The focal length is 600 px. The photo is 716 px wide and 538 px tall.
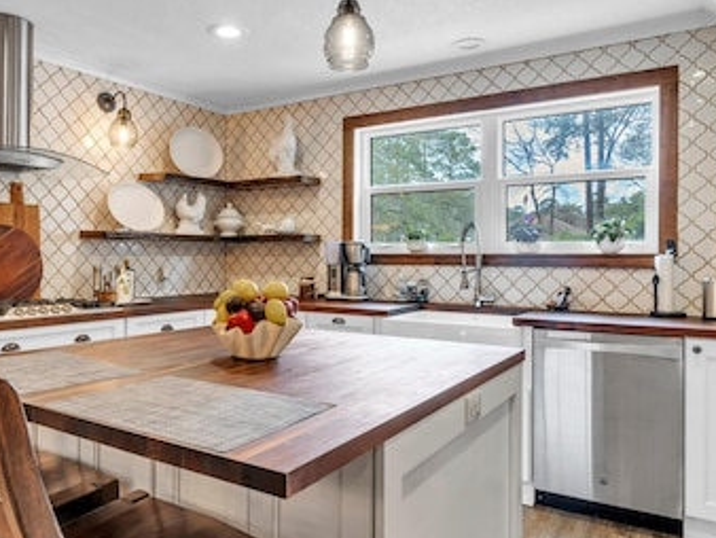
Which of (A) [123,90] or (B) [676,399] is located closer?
(B) [676,399]

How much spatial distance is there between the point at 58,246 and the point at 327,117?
2032mm

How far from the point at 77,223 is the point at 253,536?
2986 millimetres

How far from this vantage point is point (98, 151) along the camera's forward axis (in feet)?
12.2

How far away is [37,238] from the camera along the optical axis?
10.9 feet

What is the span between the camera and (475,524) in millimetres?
1649

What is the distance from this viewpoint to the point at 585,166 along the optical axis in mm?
3573

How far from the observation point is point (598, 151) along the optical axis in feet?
11.6

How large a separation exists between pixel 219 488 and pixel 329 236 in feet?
10.2

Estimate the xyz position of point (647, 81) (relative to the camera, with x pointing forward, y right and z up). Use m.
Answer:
(3.31, 1.48, 0.98)

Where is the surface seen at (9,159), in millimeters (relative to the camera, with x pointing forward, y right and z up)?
(2958, -1816, 566)

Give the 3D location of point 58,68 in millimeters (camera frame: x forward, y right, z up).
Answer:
(3431, -1799, 1195)

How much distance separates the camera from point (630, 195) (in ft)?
11.4

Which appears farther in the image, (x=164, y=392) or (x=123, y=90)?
(x=123, y=90)

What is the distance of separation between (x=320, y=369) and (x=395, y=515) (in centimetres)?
49

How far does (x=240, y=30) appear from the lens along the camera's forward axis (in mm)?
3137

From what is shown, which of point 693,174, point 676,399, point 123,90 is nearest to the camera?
point 676,399

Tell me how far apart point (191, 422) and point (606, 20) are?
9.92ft

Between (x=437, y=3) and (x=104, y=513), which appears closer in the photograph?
(x=104, y=513)

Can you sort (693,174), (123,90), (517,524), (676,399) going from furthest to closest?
(123,90) → (693,174) → (676,399) → (517,524)

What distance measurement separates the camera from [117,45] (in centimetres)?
331

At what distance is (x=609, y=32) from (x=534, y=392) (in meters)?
1.93

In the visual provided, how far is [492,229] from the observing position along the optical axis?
12.5 feet
